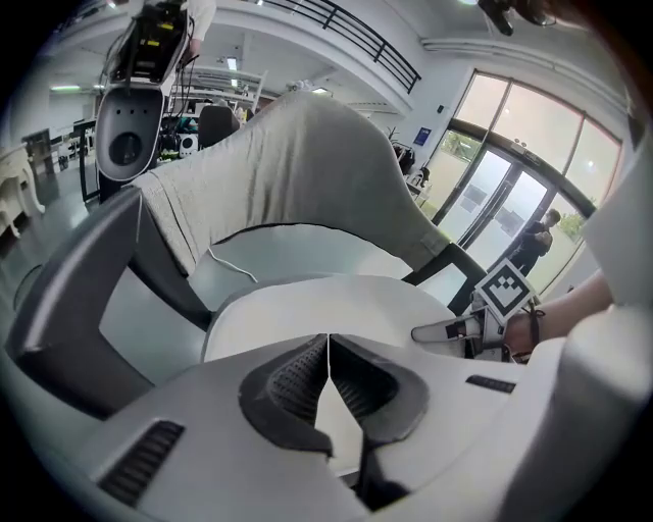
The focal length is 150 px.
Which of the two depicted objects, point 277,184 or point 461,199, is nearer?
point 277,184

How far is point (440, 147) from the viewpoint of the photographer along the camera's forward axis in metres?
2.480

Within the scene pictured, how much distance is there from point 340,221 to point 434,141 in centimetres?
396.1

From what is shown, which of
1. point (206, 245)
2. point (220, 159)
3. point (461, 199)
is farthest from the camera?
point (461, 199)

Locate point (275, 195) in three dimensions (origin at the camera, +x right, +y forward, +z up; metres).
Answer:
(-0.085, 0.246, 0.113)

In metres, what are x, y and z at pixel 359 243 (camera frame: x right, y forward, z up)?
(0.341, 1.521, 0.181)

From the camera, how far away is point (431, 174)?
2781 millimetres

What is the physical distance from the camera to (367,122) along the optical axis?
257 mm

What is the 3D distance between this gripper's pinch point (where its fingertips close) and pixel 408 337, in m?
0.181

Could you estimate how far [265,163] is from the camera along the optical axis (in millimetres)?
201

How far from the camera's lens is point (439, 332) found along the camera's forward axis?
18.1cm

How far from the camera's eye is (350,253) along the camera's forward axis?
1314 millimetres

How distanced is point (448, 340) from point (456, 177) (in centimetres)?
382.2

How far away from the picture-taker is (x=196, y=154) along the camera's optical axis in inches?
4.15

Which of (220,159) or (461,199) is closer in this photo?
(220,159)

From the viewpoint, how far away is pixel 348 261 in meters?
1.216

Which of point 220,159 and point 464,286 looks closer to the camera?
point 220,159

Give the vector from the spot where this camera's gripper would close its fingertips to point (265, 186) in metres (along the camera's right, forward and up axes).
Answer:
(-0.103, 0.112, 0.173)

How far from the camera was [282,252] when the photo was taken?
1.006 metres

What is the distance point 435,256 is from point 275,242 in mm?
969

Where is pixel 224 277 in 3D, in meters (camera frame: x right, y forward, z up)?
(-0.508, 0.698, -0.085)

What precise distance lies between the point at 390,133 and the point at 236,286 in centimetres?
459.8

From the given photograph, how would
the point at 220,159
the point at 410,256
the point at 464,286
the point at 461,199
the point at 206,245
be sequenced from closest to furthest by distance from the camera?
the point at 220,159 < the point at 206,245 < the point at 464,286 < the point at 410,256 < the point at 461,199

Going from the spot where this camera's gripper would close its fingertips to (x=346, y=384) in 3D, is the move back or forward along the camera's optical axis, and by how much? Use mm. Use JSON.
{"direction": "back", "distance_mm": 23}

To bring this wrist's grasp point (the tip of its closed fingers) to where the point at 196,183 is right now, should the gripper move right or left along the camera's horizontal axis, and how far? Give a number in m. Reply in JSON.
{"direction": "left", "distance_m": 0.127}

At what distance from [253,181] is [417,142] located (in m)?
4.168

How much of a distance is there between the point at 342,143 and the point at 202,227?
284mm
